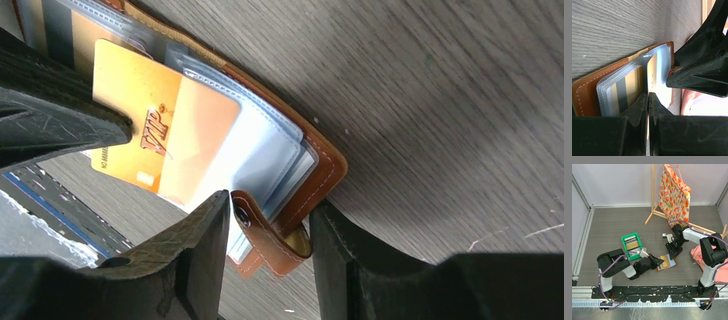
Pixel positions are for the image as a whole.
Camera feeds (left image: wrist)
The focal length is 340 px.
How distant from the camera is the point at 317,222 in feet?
0.381

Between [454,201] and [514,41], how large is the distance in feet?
0.190

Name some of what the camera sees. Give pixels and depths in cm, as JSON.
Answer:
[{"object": "gold credit card", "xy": [158, 135], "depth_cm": 14.3}, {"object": "light-blue sleeves", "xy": [260, 154], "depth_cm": 12.6}]

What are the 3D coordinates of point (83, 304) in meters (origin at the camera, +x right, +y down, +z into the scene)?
(-0.025, 0.018, 0.041)

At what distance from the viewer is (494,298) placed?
3.2 centimetres

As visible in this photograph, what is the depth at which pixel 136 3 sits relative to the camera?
12.2 cm

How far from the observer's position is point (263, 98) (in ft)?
0.393

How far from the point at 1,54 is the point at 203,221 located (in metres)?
0.096

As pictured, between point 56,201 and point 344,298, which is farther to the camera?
point 56,201

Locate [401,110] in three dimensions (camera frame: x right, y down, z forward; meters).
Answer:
(0.038, -0.015, 0.107)

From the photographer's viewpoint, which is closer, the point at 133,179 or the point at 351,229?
the point at 351,229

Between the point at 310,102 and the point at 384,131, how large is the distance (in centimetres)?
2.7

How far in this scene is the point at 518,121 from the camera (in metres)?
0.095

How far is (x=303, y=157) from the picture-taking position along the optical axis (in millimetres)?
116

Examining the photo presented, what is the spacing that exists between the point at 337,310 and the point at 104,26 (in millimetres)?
125

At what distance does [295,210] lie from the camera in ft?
0.421

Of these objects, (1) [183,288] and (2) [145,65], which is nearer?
(1) [183,288]

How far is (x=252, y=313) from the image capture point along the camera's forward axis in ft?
0.882
